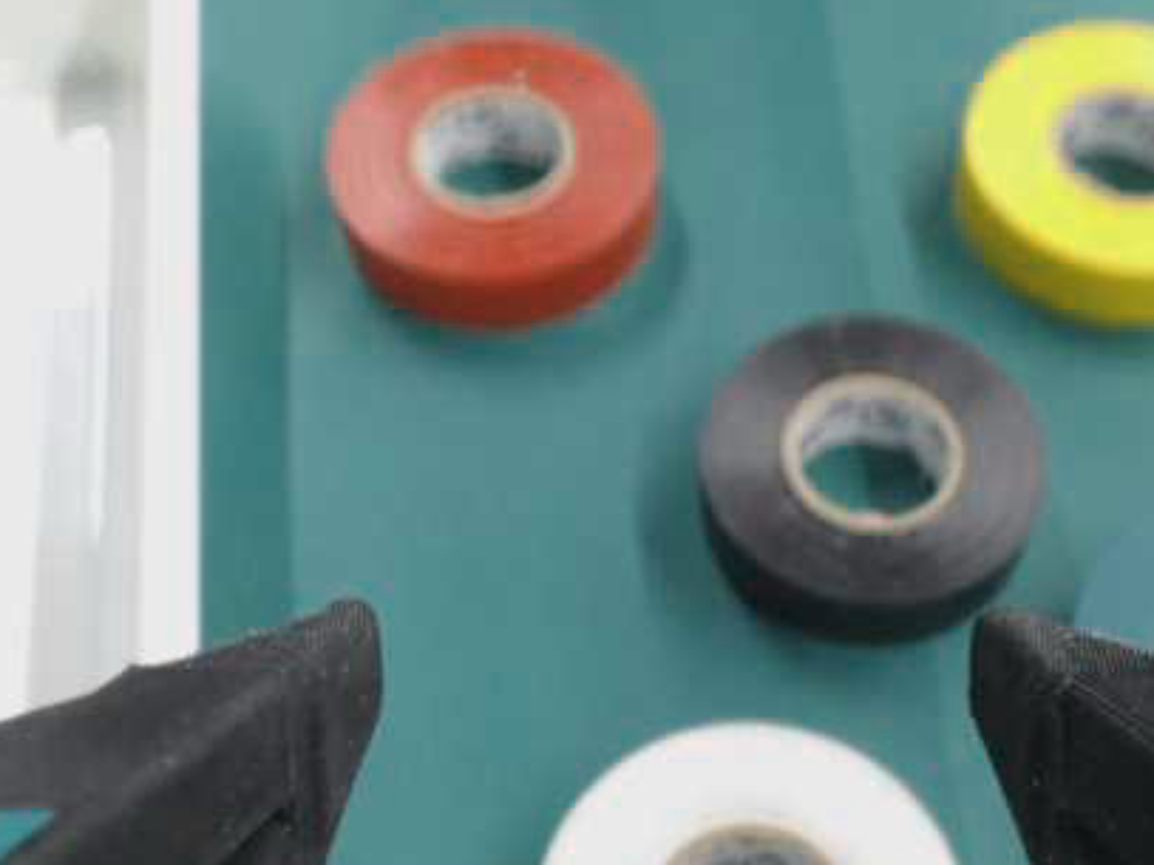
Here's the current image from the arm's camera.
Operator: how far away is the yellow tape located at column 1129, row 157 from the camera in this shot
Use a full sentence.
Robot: Along the camera's viewing axis, the yellow tape located at column 1129, row 157 is 16.9 in out.
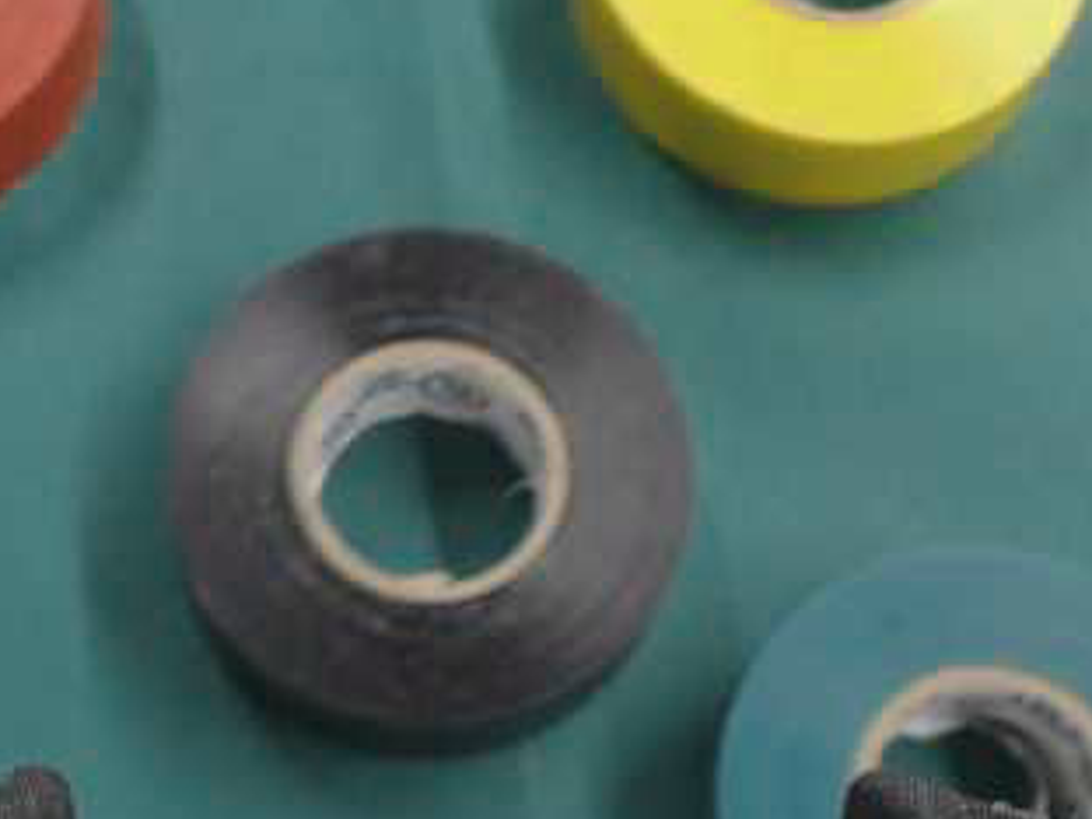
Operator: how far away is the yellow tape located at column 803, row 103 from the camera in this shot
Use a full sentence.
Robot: Along the camera's viewing axis, the yellow tape located at column 803, row 103 is 12.2 in out.
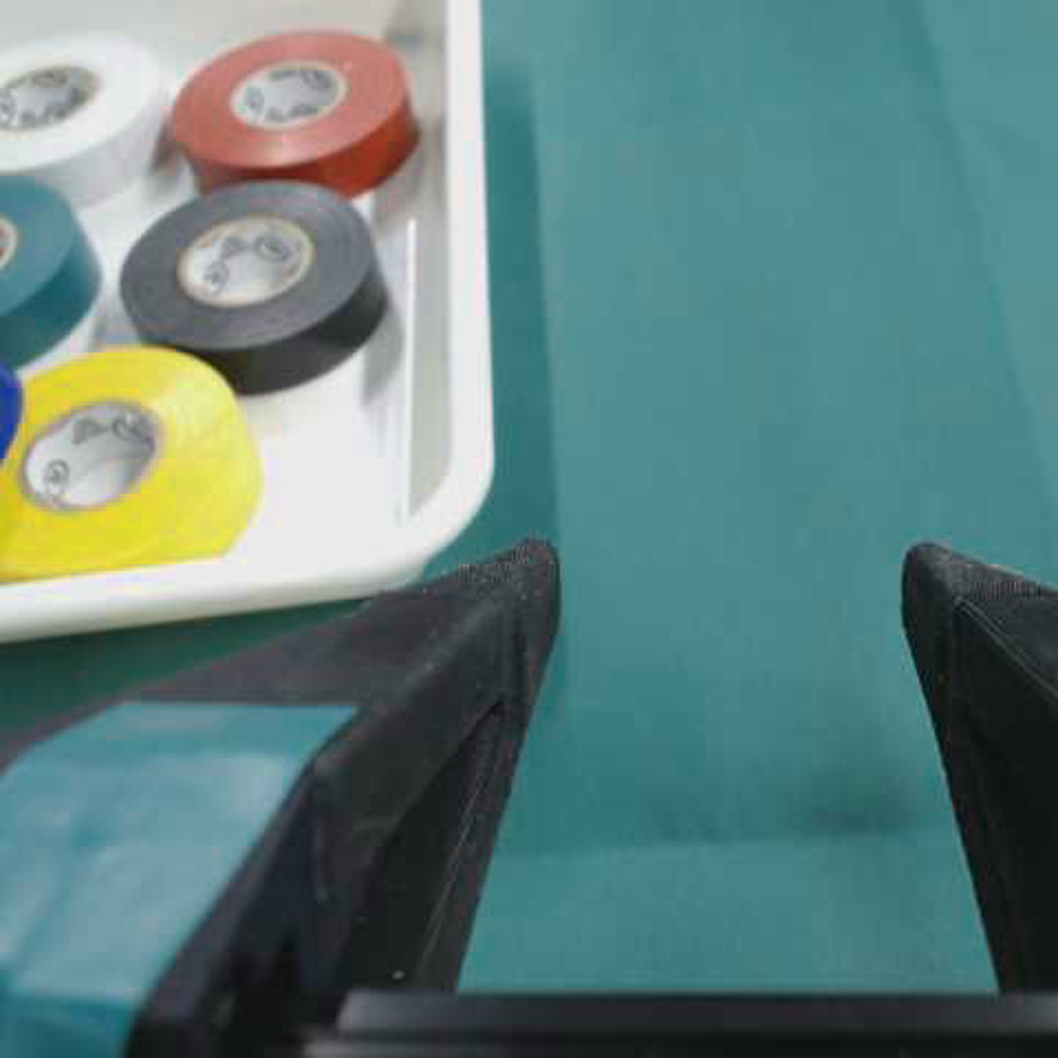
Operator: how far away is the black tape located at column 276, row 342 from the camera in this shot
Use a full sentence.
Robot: Along the camera's viewing axis, the black tape located at column 276, row 342 is 14.8 in out.
